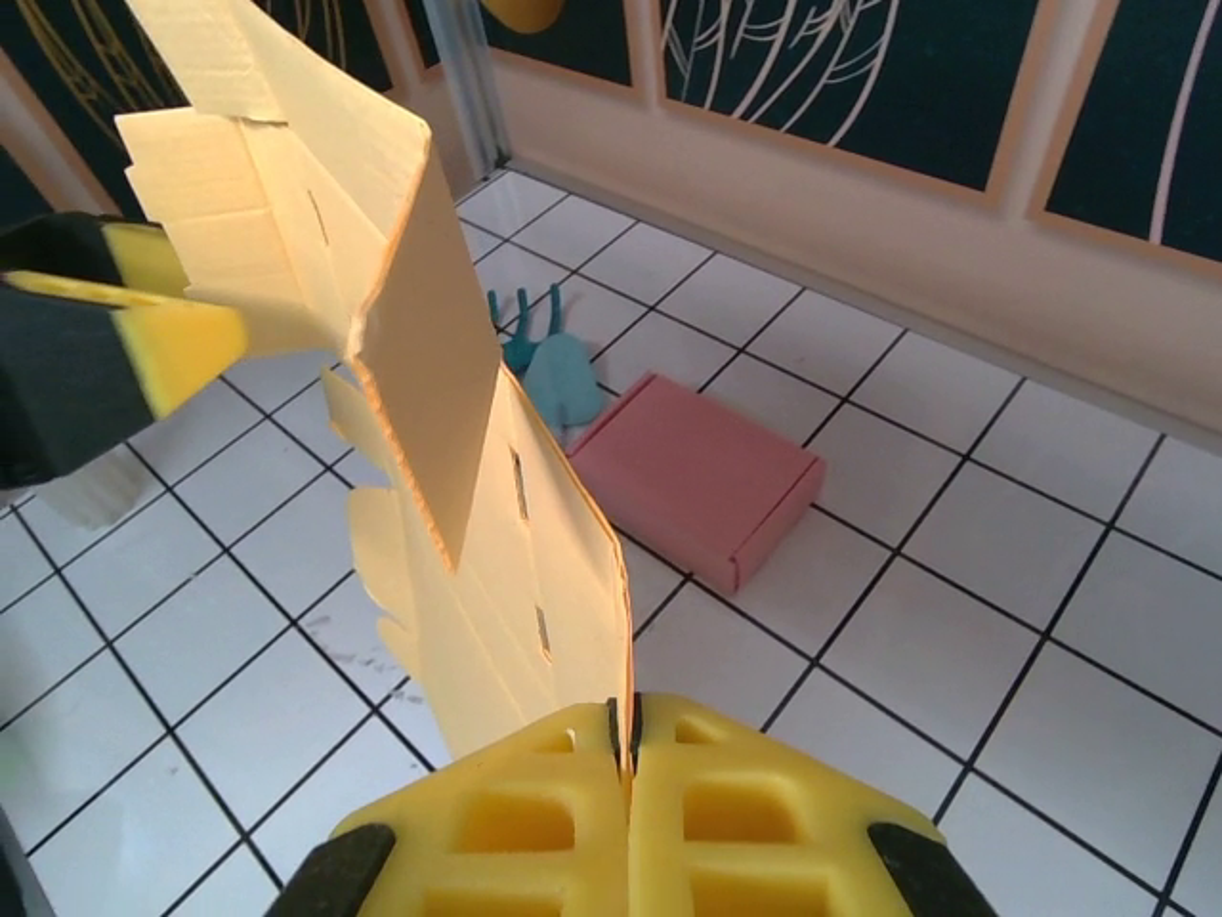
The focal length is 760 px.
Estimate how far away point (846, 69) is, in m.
0.565
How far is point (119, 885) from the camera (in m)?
0.439
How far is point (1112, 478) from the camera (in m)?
0.519
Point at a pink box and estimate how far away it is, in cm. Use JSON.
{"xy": [690, 476], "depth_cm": 51.7}
